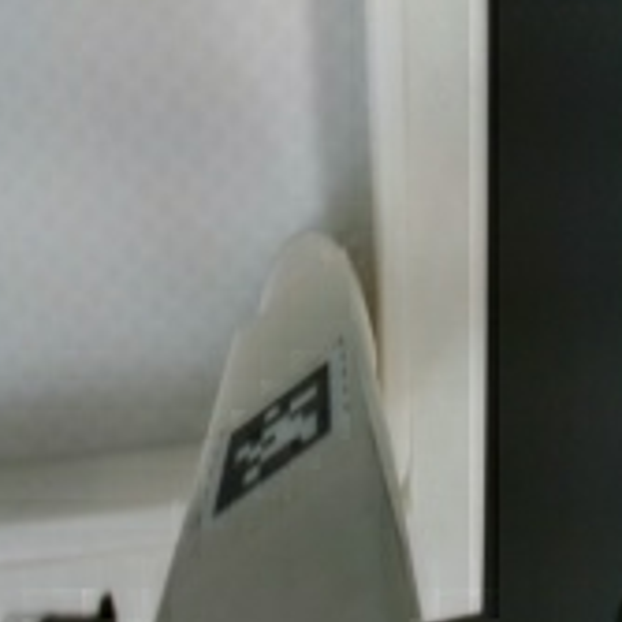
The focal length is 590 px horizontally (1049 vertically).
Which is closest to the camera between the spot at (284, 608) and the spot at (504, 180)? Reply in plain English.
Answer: The spot at (284, 608) sits closer.
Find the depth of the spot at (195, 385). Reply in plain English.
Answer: 18.5 cm from the camera.
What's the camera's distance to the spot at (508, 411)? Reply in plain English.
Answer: Depth: 18.8 cm.
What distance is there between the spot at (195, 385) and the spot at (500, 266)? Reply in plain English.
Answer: About 9.7 cm apart.
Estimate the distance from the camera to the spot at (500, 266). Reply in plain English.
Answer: Close to 18.1 cm.
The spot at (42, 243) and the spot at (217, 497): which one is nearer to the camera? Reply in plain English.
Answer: I'd say the spot at (217, 497).
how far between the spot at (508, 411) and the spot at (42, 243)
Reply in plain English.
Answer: 14.7 cm
